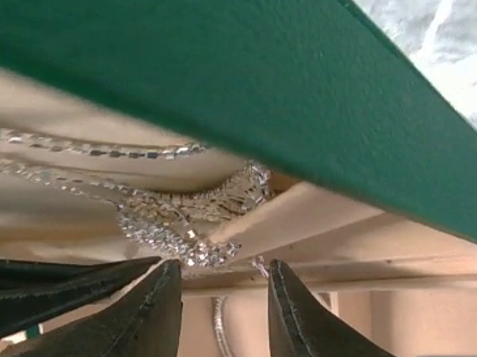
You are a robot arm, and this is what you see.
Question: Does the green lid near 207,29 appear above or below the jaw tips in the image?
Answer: above

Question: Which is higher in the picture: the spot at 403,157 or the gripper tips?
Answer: the spot at 403,157

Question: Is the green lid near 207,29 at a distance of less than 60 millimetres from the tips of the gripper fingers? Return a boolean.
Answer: false

